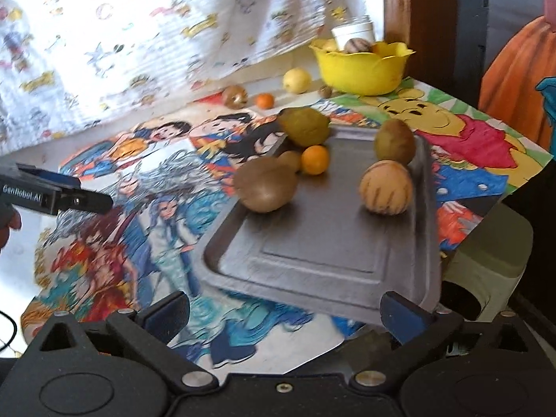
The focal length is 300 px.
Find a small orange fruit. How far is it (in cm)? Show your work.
Location: (315, 157)
Opposite edges: (315, 145), (315, 175)
Span in pixels = 175 − 145 = 30 px
True span ≈ 3.5 cm
Distance = focal length × true span / span in pixels = 300 × 3.5 / 30 = 35.0 cm
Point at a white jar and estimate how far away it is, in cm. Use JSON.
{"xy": [357, 27], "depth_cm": 44.7}
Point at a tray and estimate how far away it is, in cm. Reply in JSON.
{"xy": [321, 254], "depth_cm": 25.2}
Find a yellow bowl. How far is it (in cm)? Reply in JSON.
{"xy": [368, 74], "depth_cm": 47.5}
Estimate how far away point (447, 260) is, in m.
0.230
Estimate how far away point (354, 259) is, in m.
0.244
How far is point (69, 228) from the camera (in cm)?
29.0
